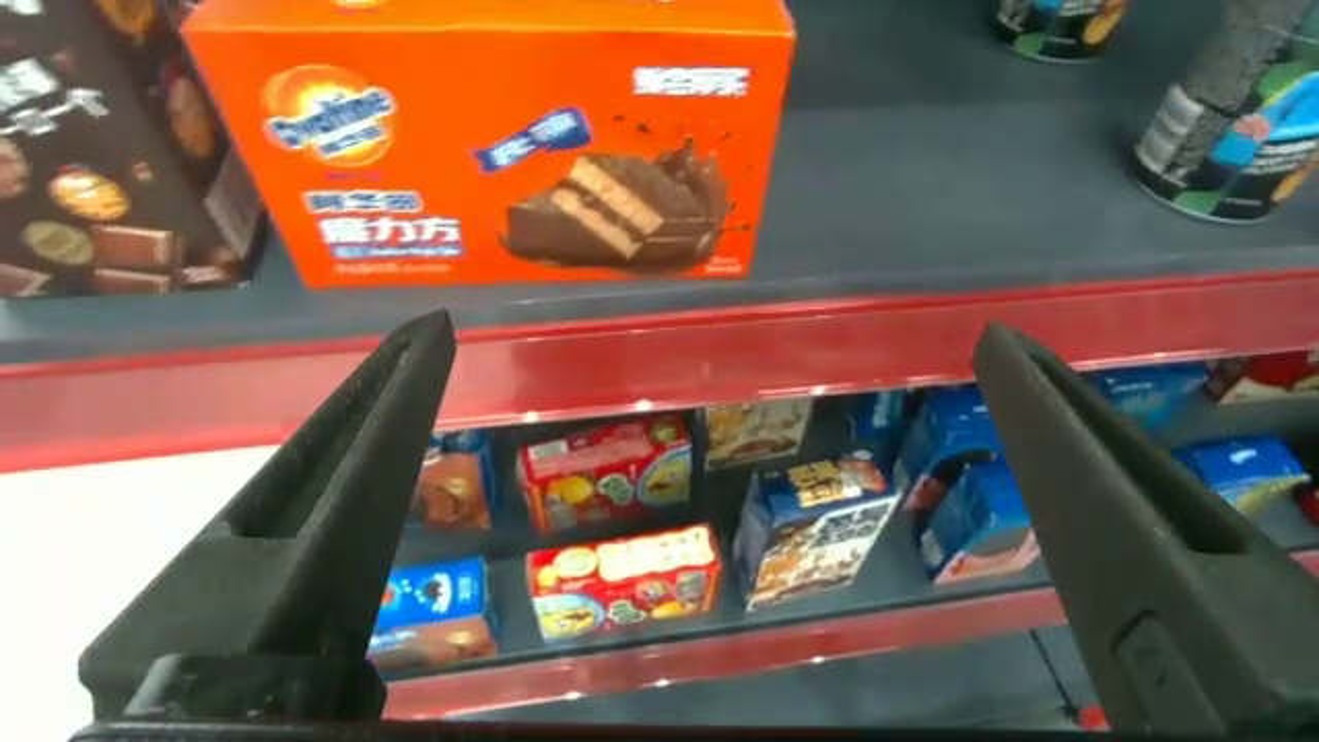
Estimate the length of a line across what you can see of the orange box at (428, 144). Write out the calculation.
True size ≈ 15.8 cm
Edges: (238, 144), (773, 144)
Apparent size = 773 − 238 = 535 px
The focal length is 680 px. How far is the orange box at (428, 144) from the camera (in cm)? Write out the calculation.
Distance from the camera = focal length × true size ÷ apparent size = 680 × 15.8 ÷ 535 = 20.1 cm
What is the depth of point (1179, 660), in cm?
7.5
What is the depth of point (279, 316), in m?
0.22
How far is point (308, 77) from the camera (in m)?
0.18
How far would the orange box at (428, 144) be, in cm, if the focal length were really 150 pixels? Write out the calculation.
Distance from the camera = focal length × true size ÷ apparent size = 150 × 15.8 ÷ 535 = 4.4 cm
